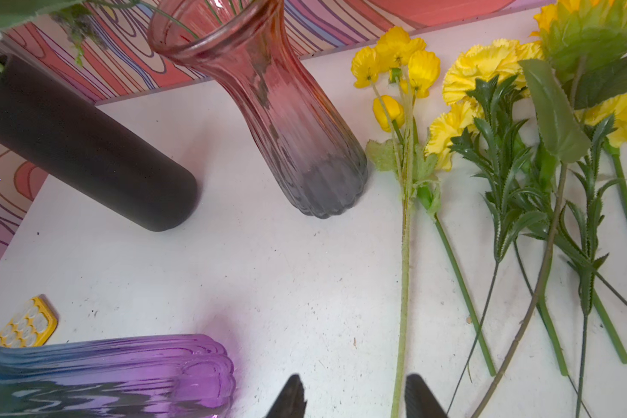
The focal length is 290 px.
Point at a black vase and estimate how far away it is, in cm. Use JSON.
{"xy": [28, 111], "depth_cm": 26.9}
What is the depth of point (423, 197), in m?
0.31
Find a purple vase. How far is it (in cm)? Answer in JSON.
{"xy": [116, 404], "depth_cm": 20.8}
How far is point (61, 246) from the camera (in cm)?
48.7
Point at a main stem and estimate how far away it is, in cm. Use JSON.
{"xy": [562, 179], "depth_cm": 24.6}
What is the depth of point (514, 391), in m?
0.23
